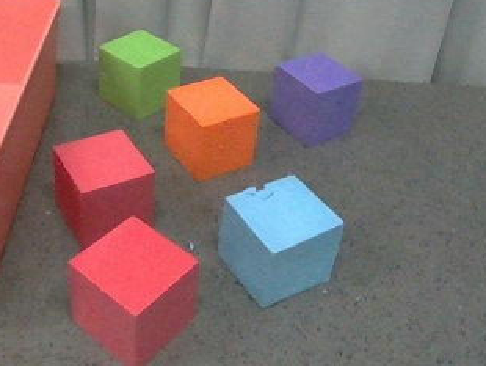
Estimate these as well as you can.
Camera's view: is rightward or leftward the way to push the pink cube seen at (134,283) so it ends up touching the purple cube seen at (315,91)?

Rightward

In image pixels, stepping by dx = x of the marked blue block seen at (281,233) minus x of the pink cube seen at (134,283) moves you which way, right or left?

Right

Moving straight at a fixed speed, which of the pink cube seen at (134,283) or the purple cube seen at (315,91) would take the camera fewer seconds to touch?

The pink cube

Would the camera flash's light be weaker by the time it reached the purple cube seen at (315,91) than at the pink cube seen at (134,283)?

Yes

